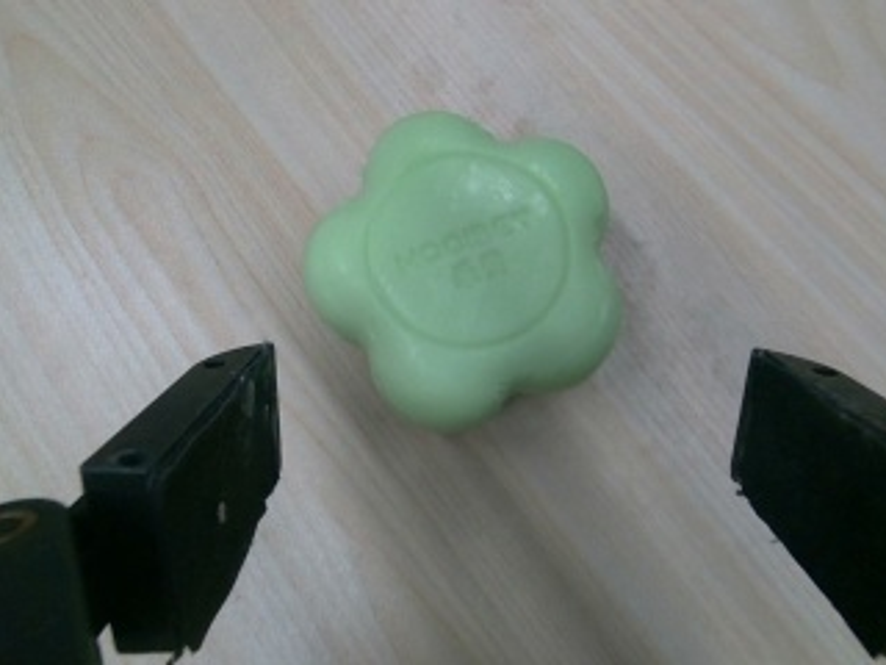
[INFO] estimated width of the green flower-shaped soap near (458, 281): 2.4 inches
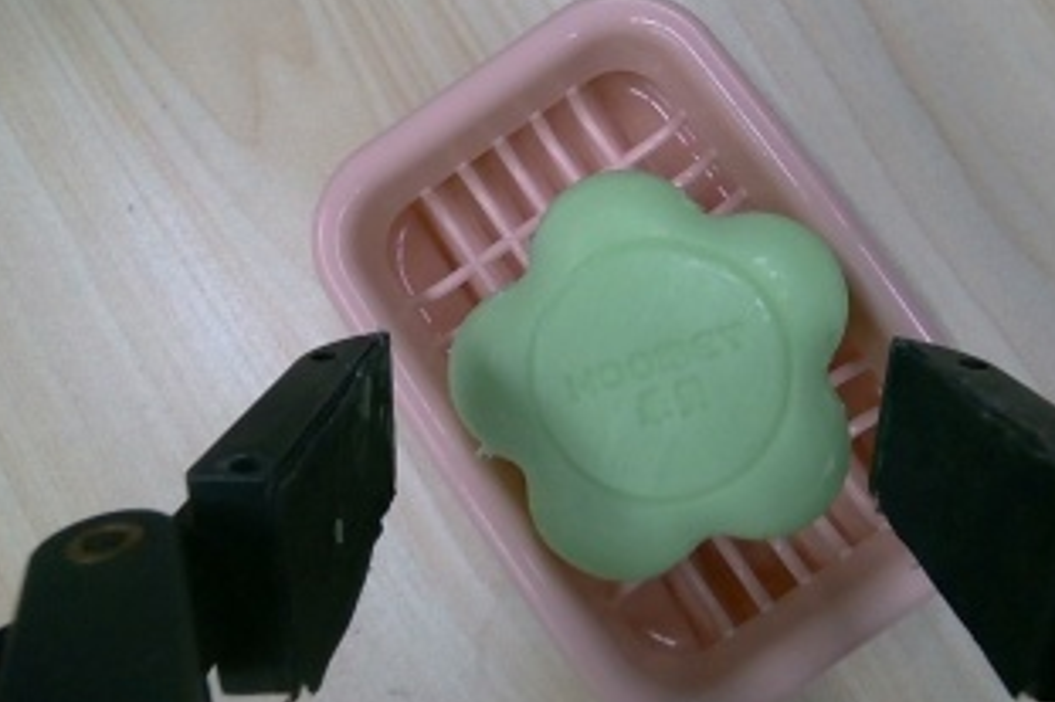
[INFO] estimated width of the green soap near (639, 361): 2.2 inches
